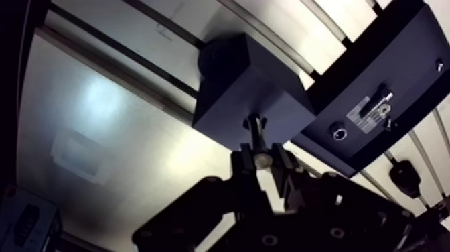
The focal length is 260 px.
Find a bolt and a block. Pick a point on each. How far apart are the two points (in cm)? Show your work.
Bolt: at (254, 132), depth ≈ 18.8 cm
Block: at (248, 87), depth ≈ 18.6 cm
Difference in the image plane ≈ 3.3 cm
Depth difference = 18.8 - 18.6 = 0.2 cm
Distance = √(difference in the image plane² + depth difference²) = √(3.3² + 0.2²) = 3.3 cm
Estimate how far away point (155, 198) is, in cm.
38.7
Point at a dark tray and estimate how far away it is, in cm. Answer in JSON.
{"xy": [402, 53], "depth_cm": 21.5}
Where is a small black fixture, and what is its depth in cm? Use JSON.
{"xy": [404, 179], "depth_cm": 33.1}
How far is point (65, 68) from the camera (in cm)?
24.0
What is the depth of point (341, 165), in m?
0.297
